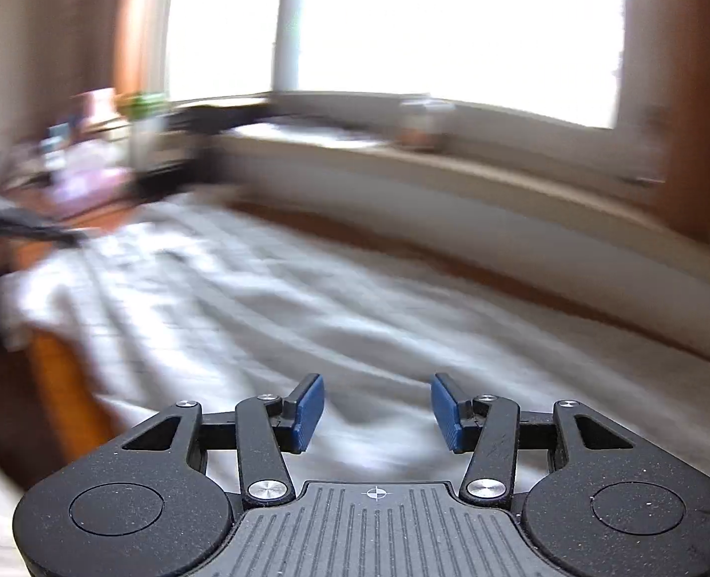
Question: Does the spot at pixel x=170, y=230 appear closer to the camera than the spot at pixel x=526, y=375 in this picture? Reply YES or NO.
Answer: NO

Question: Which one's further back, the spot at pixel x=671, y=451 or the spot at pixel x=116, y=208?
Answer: The spot at pixel x=116, y=208 is farther.

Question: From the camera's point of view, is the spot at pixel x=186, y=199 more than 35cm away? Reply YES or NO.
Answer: YES

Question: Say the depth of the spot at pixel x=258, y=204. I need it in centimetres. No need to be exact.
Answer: 55cm, roughly.

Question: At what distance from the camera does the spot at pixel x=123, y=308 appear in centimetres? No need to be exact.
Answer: 28cm or so.

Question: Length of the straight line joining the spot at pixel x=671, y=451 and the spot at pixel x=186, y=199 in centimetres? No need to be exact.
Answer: They're about 65cm apart.

